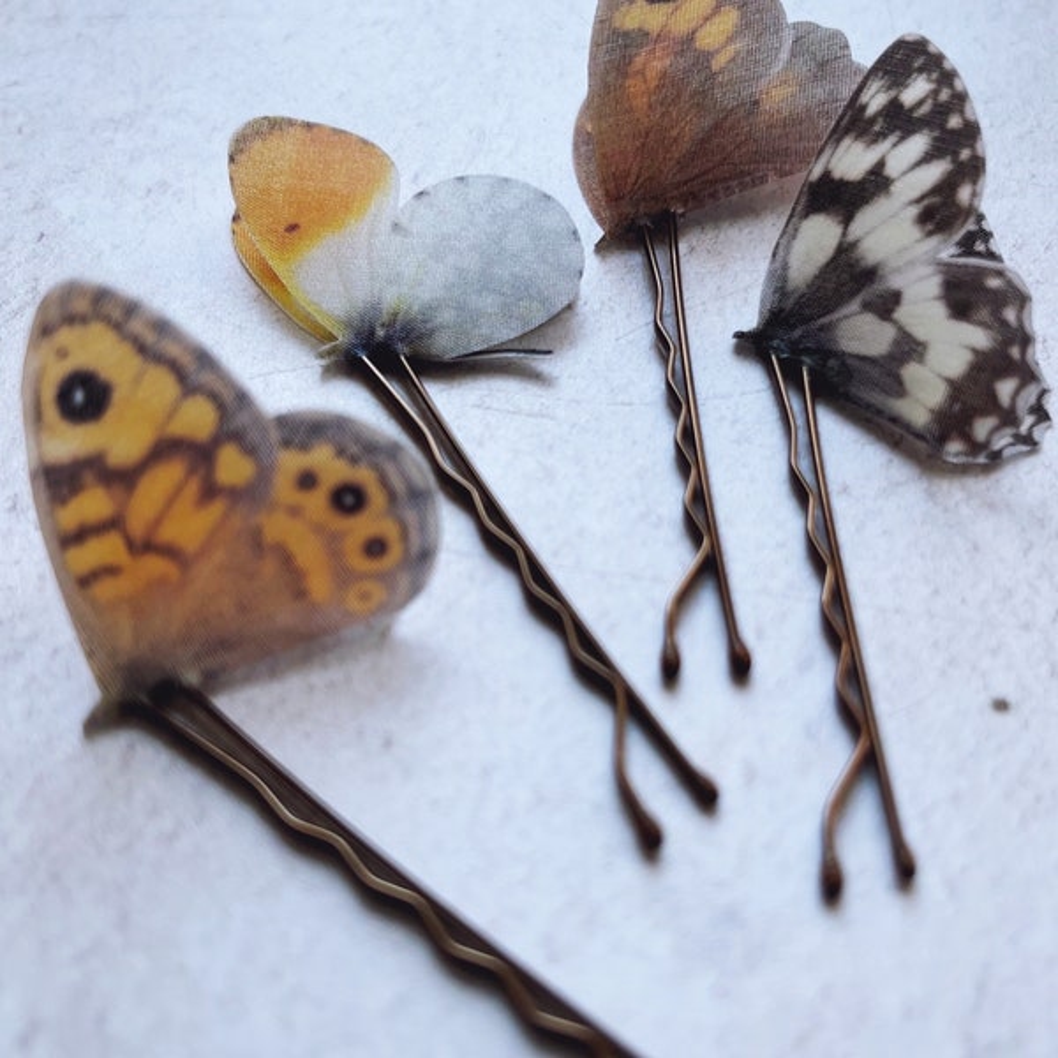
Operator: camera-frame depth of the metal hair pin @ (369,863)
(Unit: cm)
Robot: 14.8 cm
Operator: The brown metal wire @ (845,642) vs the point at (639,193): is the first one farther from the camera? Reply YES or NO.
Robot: NO
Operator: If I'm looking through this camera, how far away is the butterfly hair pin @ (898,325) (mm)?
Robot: 171 mm
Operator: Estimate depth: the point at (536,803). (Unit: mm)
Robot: 152 mm
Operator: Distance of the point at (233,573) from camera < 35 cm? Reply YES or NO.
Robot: YES
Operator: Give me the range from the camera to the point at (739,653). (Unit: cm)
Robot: 15.8 cm
